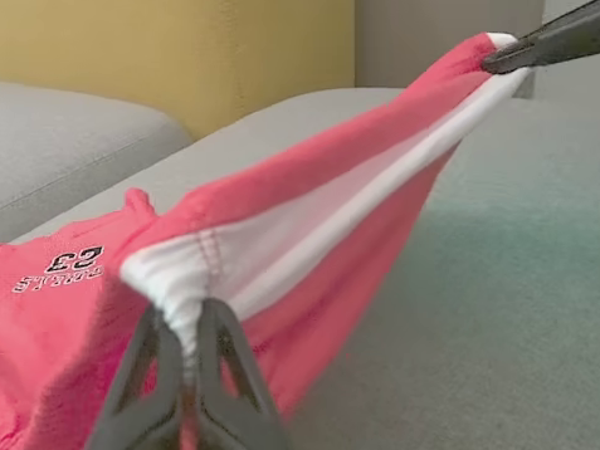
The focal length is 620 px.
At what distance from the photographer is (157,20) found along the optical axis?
823mm

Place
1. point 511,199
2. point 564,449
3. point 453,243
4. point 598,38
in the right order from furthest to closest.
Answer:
1. point 511,199
2. point 453,243
3. point 598,38
4. point 564,449

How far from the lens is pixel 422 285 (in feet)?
1.151

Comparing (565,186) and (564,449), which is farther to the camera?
(565,186)

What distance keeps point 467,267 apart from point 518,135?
21.4 cm

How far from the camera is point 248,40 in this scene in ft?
2.660

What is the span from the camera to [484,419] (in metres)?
0.273

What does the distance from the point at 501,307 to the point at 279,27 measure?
23.62 inches

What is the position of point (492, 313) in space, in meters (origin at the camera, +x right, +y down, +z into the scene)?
(0.096, 0.046, 0.334)

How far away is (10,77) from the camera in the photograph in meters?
1.081

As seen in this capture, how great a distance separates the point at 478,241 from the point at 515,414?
13.4 cm

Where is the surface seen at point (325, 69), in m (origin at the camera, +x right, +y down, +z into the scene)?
(0.033, -0.228, 0.949)

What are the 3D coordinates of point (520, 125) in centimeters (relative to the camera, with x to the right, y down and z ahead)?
(18.1, -8.3, 56.3)

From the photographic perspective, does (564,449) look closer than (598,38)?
Yes

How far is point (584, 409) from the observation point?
0.284 m

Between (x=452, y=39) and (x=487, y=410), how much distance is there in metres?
0.780

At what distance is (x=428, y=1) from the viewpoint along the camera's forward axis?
960 mm

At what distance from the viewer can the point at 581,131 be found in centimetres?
54.2

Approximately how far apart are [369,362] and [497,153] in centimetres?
26.5

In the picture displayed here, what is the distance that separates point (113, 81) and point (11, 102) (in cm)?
15.6

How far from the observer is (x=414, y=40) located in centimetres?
99.4

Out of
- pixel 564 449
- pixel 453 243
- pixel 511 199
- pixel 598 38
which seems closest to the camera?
pixel 564 449

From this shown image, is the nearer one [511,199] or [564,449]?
[564,449]
